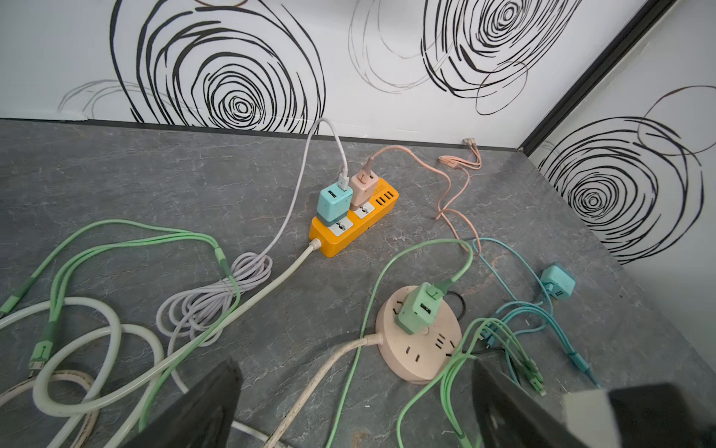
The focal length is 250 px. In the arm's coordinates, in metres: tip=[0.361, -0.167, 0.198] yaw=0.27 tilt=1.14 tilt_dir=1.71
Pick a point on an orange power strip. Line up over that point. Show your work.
Orange power strip: at (352, 229)
Going straight down, the gripper lands at: (301, 409)
Error right in the picture ≈ 0.047 m
Error up in the picture ≈ 0.193 m
Picture right, in the arm's axes = (cos(yaw), sin(yaw)) = (cos(0.27), sin(0.27)) = (0.964, 0.267)
Picture up, in the arm's axes = (-sin(yaw), cos(yaw)) = (-0.267, 0.964)
Move = error right × picture right + error up × picture up = 0.047 × (0.964, 0.267) + 0.193 × (-0.267, 0.964) = (-0.006, 0.199) m
Goal = tip + move = (0.361, -0.167) + (-0.006, 0.199) = (0.355, 0.032) m
Length of the move = √((-0.006)² + 0.199²) = 0.199 m
Lined up before moving (within 0.02 m)? 0.199 ≥ 0.02, so no
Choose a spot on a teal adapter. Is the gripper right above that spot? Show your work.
Teal adapter: at (331, 204)
Going straight down, the gripper lands at: (301, 409)
Error right in the picture ≈ 0.008 m
Error up in the picture ≈ 0.190 m
Picture right, in the arm's axes = (cos(yaw), sin(yaw)) = (cos(0.27), sin(0.27)) = (0.964, 0.267)
Picture up, in the arm's axes = (-sin(yaw), cos(yaw)) = (-0.267, 0.964)
Move = error right × picture right + error up × picture up = 0.008 × (0.964, 0.267) + 0.190 × (-0.267, 0.964) = (-0.043, 0.185) m
Goal = tip + move = (0.361, -0.167) + (-0.043, 0.185) = (0.318, 0.018) m
Length of the move = √((-0.043)² + 0.185²) = 0.190 m
Lined up (within 0.02 m)? 0.190 ≥ 0.02, so no
